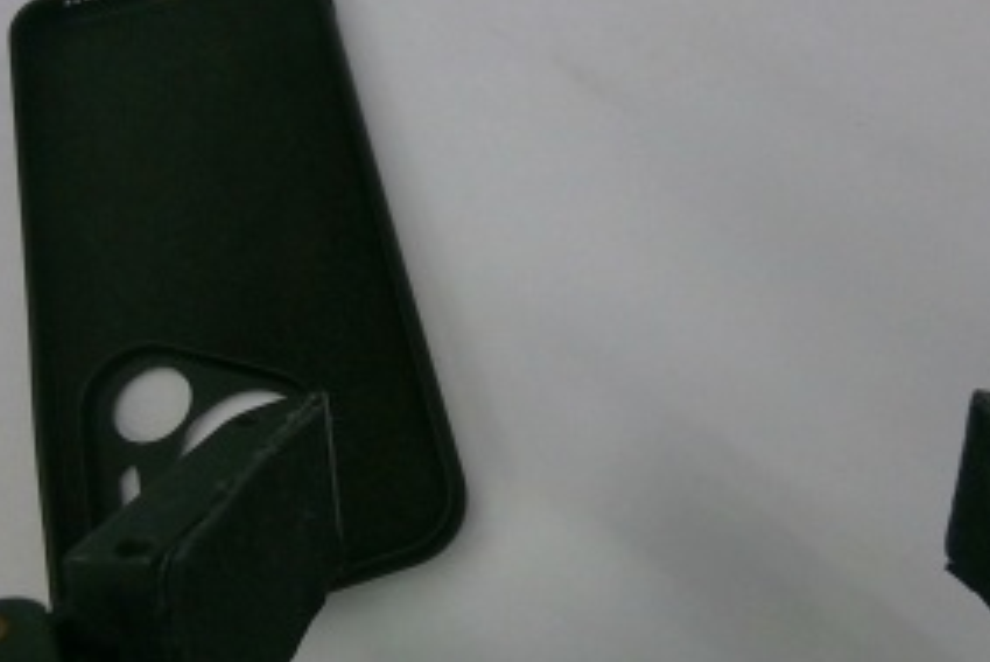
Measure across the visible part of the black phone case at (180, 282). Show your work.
Physical span ≈ 8.7 cm
Edge pixels: (28, 299), (401, 259)
Span in the image = sqrt((401 - 28)^2 + (299 - 259)^2) = 375 px
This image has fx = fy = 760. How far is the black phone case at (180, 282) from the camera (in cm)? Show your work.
Distance = focal length * physical span / span in the image = 760 * 8.7 / 375 = 17.6 cm
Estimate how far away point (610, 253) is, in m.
0.177
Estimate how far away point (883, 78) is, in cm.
19.1
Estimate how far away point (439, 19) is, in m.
0.201
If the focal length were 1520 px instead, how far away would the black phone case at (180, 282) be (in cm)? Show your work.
Distance = focal length * physical span / span in the image = 1520 * 8.7 / 375 = 35.3 cm
